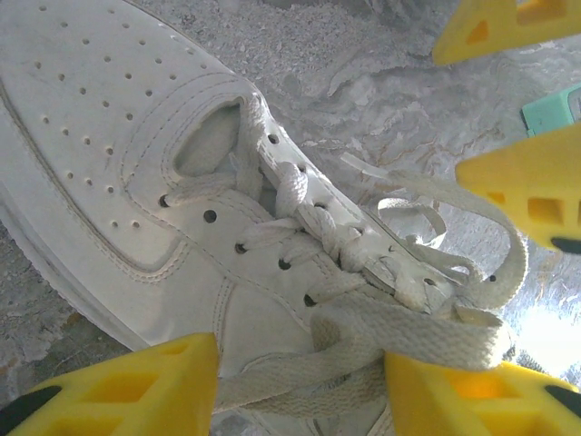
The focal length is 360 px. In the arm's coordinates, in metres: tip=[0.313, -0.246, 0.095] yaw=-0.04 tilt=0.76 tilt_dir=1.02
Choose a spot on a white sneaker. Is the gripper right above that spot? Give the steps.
White sneaker: pixel (150, 165)
Spot straight below the gripper: (299, 352)
Error right in the image ≈ -0.039 m
Error up in the image ≈ 0.050 m
Image right, in the arm's axes = (cos(yaw), sin(yaw)) = (cos(-0.04), sin(-0.04)) = (0.999, -0.040)
Image up, in the arm's axes = (-sin(yaw), cos(yaw)) = (0.040, 0.999)
Move = error right × image right + error up × image up = -0.039 × (0.999, -0.040) + 0.050 × (0.040, 0.999) = (-0.037, 0.052) m
New position = tip + move = (0.313, -0.246) + (-0.037, 0.052) = (0.276, -0.194) m
Length of the move = √((-0.037)² + 0.052²) = 0.064 m
Lined up (within 0.02 m)? 0.064 ≥ 0.02, so no
